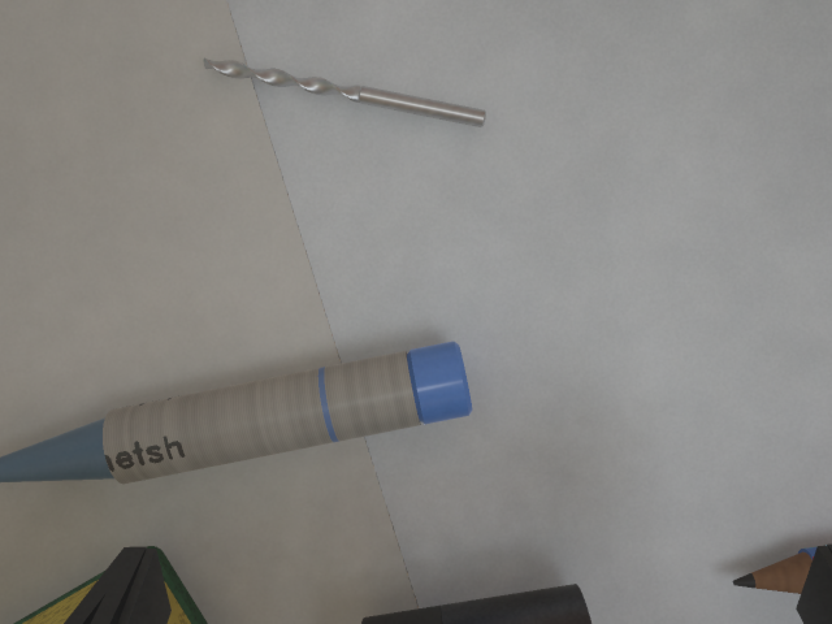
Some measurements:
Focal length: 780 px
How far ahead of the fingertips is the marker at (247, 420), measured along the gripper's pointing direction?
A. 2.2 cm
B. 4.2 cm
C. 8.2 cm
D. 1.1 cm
B.
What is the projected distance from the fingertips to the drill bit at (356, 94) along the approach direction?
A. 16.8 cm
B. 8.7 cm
B.
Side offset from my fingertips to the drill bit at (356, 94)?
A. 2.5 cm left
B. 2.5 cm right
A.
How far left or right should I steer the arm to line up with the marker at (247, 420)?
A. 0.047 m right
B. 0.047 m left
B.
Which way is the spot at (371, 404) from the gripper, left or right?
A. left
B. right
A.
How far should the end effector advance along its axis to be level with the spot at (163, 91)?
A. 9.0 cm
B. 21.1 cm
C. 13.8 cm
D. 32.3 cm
A.
